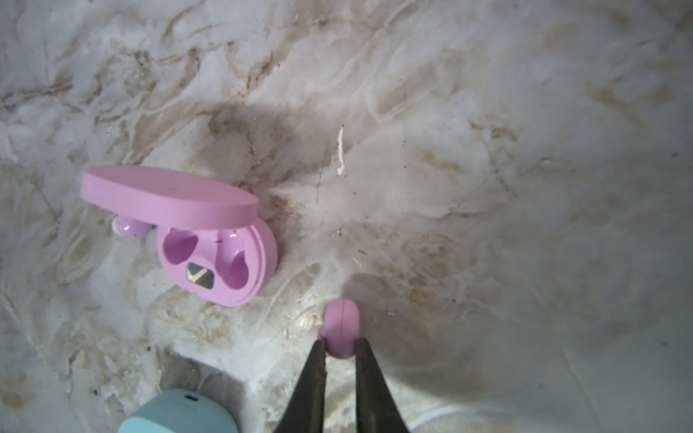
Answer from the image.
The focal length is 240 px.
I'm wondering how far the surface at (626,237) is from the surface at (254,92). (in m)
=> 0.150 meters
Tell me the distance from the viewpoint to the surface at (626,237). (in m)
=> 0.078 meters
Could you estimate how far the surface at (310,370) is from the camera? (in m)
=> 0.076 meters
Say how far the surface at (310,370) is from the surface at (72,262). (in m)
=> 0.191 meters
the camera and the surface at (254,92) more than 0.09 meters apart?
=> yes
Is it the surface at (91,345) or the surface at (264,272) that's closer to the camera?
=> the surface at (264,272)
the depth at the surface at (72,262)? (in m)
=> 0.162 meters
